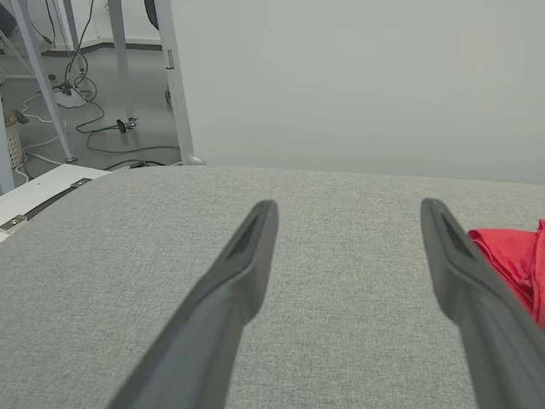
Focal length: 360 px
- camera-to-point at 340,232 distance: 341 mm
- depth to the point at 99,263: 338 mm
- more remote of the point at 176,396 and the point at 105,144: The point at 105,144
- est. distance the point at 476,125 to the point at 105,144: 1340 mm
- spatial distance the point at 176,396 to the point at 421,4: 615 mm
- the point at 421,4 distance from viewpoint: 512 mm
